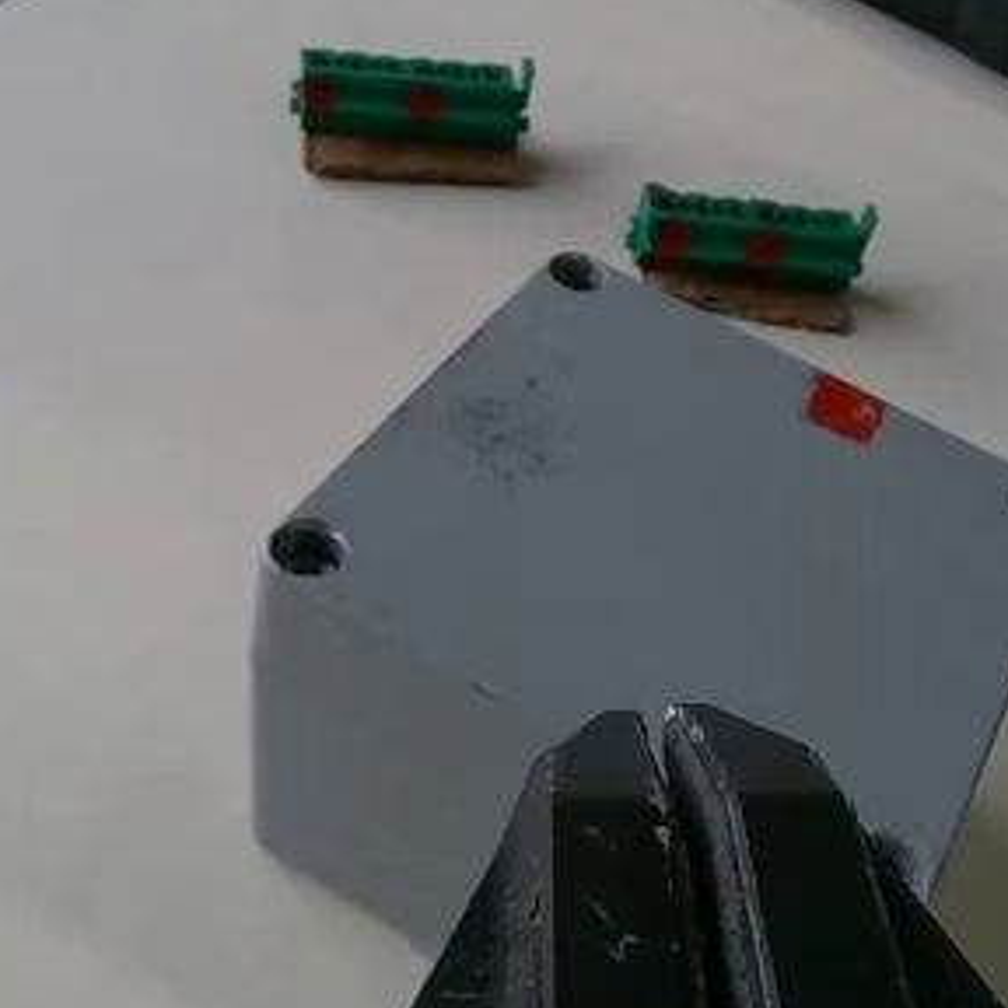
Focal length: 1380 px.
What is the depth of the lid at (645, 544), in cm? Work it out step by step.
True span ≈ 7.5 cm
Opposite edges: (385, 421), (1002, 713)
Apparent span = √((1002 - 385)² + (713 - 421)²) = 683 px
Distance from the camera = focal length × true span / apparent span = 1380 × 7.5 / 683 = 15.2 cm
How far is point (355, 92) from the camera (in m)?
0.26
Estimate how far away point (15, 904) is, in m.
0.16
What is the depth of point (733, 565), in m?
0.15
